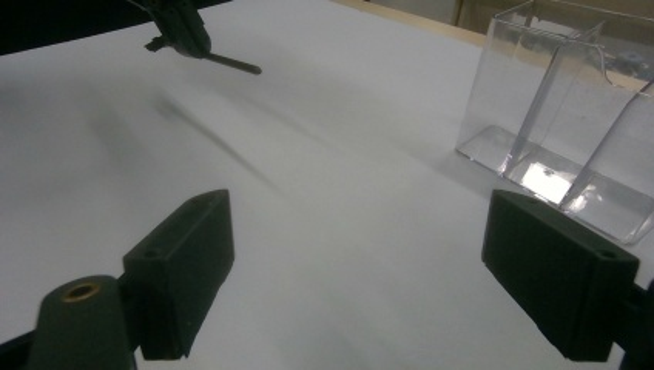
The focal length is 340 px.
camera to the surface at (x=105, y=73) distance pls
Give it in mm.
Roughly 385 mm.
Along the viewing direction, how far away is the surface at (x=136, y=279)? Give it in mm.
Roughly 62 mm.
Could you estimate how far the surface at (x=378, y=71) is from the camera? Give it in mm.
Roughly 370 mm.
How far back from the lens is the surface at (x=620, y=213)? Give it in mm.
Roughly 189 mm.
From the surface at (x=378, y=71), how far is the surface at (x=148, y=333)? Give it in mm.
Roughly 355 mm.
